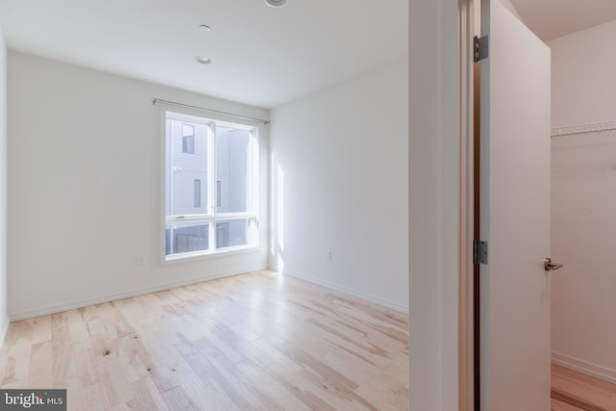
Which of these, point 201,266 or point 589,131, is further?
point 201,266

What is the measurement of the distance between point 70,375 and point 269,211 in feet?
10.8

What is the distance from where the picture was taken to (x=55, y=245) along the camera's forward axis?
124 inches

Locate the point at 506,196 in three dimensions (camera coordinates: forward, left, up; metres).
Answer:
(1.30, -0.88, 0.04)

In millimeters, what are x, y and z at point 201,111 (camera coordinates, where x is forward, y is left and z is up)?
(4133, 1501, 1331)

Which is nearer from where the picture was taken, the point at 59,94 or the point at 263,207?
the point at 59,94

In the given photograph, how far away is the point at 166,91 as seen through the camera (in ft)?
12.6

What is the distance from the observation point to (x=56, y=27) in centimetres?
248

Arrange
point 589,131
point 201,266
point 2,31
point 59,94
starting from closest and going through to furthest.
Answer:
point 589,131 → point 2,31 → point 59,94 → point 201,266

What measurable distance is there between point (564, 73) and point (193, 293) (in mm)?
4331

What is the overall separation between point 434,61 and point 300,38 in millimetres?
1781

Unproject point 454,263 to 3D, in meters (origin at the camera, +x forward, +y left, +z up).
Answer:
(1.16, -0.58, -0.23)

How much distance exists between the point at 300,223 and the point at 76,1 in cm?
326

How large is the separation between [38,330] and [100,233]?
109 centimetres

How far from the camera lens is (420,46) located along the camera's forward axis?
1.26 metres

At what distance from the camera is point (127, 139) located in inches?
140

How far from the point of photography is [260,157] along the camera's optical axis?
4.85 metres

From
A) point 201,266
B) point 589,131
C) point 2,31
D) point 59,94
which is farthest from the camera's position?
point 201,266

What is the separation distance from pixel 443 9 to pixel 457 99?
0.39 meters

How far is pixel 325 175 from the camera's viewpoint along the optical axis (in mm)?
3969

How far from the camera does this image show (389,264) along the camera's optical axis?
3.28 m

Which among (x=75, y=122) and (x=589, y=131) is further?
(x=75, y=122)

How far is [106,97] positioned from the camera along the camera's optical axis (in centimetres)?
341
